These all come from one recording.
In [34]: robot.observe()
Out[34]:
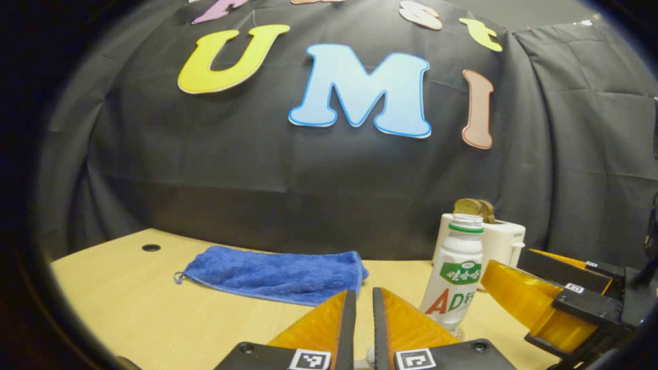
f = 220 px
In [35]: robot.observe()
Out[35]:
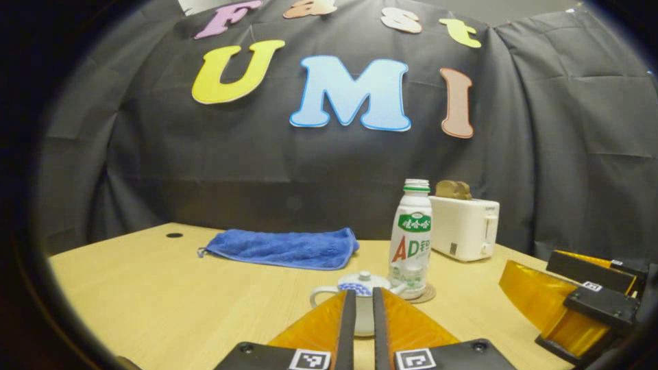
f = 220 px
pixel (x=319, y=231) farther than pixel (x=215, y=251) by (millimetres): 242
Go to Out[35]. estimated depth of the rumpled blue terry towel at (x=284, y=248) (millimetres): 487
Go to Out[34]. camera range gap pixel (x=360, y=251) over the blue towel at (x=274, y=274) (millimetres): 192
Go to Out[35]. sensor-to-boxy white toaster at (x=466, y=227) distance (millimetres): 449
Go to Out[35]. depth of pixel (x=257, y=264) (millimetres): 452
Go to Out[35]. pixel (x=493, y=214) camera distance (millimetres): 434
